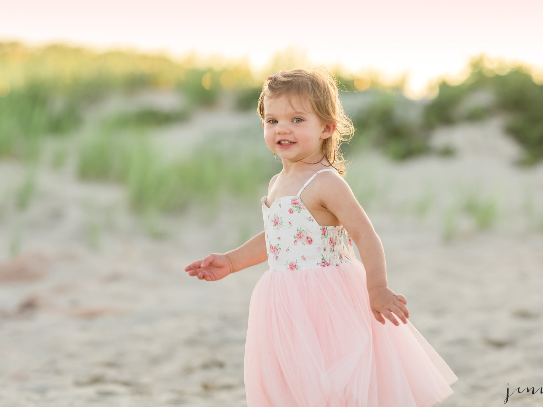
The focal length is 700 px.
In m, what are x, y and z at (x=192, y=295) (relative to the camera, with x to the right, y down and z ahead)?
(-0.68, 0.78, 6.01)

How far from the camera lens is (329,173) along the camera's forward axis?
2.42 m

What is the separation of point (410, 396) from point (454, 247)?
499cm

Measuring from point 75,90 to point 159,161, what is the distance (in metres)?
3.32

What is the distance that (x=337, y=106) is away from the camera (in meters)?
2.48

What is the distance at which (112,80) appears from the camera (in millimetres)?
11349

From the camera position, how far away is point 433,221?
809 cm

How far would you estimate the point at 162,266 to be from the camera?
676cm

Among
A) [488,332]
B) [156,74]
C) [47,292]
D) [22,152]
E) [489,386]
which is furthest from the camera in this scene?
[156,74]

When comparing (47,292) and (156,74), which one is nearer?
(47,292)

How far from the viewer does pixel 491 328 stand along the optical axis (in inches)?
195

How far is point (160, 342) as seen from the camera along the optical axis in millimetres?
4885

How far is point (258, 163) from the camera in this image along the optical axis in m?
9.13

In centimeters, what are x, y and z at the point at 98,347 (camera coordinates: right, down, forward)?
(-119, 99, 485)

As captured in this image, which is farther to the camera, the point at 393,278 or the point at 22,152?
the point at 22,152

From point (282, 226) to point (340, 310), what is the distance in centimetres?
36

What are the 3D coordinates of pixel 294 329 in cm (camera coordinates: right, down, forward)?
(8, 42, 236)

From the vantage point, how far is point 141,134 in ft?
30.0

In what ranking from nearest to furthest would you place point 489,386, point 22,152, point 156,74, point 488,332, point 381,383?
1. point 381,383
2. point 489,386
3. point 488,332
4. point 22,152
5. point 156,74

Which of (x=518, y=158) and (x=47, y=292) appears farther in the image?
(x=518, y=158)

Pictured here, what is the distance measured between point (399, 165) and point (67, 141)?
14.9 ft

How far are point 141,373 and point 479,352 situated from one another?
2.17 metres

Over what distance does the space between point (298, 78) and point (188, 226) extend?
5609 millimetres
